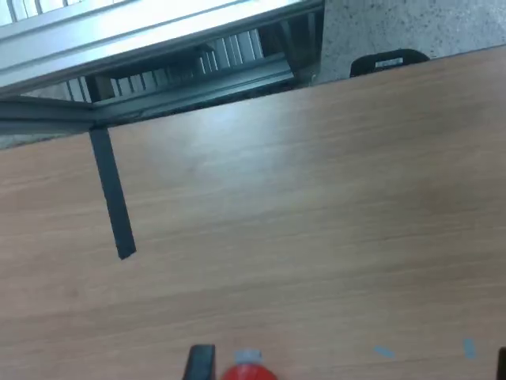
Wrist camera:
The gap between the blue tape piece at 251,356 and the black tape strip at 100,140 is 0.17 m.
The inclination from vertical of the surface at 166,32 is 82 deg.
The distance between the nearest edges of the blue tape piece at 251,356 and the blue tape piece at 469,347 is 0.23 m.
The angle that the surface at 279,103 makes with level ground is 0 deg.
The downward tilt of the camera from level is 79 deg.
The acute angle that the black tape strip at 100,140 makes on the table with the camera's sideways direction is 78 deg.
